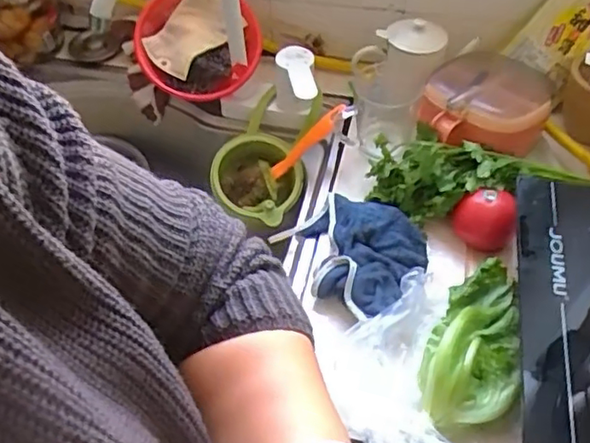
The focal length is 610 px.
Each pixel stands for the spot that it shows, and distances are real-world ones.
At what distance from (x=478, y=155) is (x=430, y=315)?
0.644ft

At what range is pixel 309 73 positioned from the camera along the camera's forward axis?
0.811m

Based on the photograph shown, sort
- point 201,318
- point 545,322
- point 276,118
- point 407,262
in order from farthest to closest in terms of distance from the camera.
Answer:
point 276,118, point 407,262, point 545,322, point 201,318

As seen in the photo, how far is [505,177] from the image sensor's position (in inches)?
27.80

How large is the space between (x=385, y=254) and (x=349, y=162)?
0.552 ft

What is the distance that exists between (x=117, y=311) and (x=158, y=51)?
70.8 centimetres

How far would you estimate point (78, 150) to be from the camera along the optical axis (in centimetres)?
25.4

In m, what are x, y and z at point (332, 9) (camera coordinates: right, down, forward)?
(0.056, -0.315, 0.906)

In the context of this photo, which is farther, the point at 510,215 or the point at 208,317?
the point at 510,215

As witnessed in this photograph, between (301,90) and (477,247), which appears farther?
(301,90)

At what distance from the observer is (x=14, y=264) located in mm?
207

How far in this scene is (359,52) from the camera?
86.6 cm

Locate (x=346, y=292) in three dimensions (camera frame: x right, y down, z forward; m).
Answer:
(0.054, 0.074, 0.636)

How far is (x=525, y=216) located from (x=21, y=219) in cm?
53.5

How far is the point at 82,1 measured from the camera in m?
0.935

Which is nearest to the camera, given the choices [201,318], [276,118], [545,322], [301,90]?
[201,318]

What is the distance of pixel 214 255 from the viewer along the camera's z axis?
328 mm

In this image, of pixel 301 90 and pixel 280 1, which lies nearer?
pixel 301 90

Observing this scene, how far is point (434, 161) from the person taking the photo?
2.352ft

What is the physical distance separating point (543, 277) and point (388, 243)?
17.7cm

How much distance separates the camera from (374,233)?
694 mm

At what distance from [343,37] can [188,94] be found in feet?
0.819

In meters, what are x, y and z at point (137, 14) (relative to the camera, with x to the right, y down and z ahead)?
(-0.246, -0.323, 0.953)
